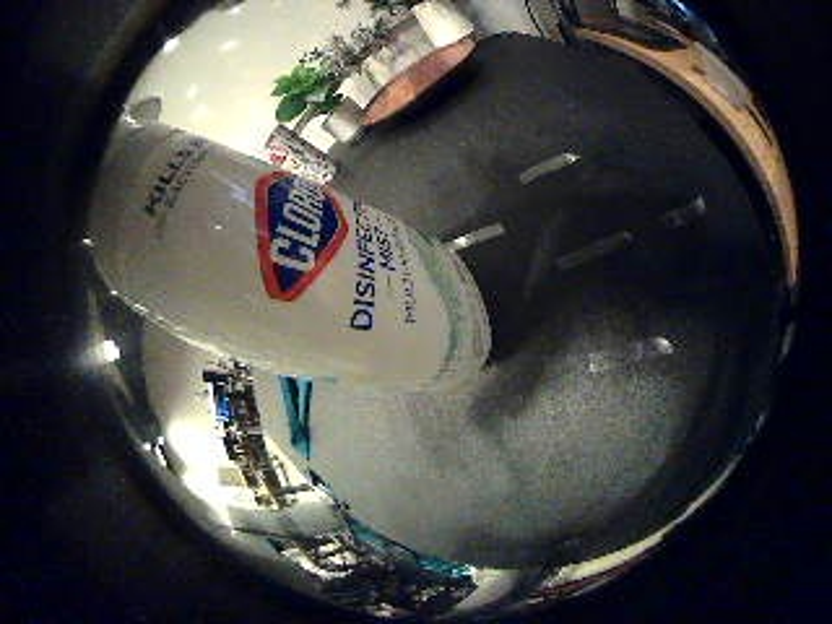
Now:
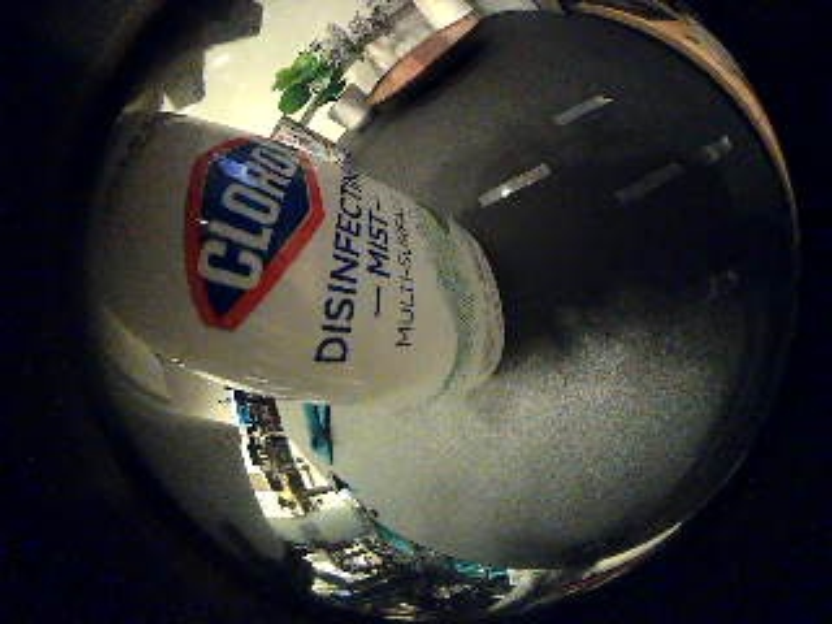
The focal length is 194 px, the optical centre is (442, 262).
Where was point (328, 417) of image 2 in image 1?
[307, 415]
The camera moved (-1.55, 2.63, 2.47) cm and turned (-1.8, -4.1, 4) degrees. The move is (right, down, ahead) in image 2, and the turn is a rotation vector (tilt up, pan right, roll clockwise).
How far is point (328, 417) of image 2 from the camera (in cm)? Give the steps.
In image 1: (307, 415)
Lens distortion: too large to triangulate
Depth by eye ~ 19.0 cm
